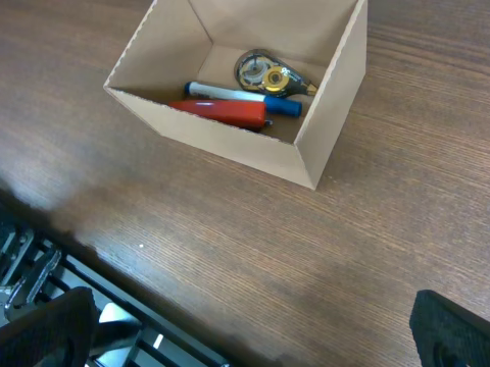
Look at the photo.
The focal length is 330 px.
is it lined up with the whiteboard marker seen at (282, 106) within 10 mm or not no
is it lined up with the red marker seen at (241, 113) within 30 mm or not yes
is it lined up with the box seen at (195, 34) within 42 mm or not no
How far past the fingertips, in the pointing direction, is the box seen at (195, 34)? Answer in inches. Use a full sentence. The along-axis distance from the fingertips to the box seen at (195, 34) works out to 13.0 in.
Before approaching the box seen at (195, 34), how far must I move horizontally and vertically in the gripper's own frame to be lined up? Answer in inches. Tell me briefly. It's 2.7 in left and 2.7 in up.
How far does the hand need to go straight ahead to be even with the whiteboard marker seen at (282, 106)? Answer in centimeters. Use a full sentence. Only counting the approach direction, the whiteboard marker seen at (282, 106) is forward of the fingertip plane by 26.4 cm.
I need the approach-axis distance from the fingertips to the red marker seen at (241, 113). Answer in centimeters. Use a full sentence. The along-axis distance from the fingertips to the red marker seen at (241, 113) works out to 25.0 cm.
